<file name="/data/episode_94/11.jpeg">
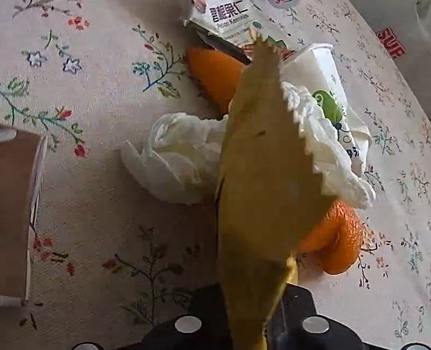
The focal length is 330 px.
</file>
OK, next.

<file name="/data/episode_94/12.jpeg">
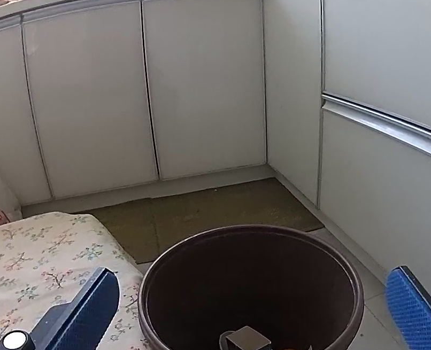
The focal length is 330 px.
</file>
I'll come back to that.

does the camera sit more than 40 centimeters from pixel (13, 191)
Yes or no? Yes
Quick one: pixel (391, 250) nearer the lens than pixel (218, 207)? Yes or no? Yes
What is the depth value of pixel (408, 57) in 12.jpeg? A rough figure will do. Approx. 45 centimeters
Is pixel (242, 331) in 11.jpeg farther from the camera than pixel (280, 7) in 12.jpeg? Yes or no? No
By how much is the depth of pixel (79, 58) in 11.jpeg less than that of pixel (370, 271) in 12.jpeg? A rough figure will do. 58 centimeters
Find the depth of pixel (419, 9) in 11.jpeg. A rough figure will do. Approx. 63 centimeters
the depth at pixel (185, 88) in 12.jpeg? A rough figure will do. Approx. 106 centimeters
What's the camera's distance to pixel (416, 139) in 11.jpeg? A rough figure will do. Approx. 34 centimeters
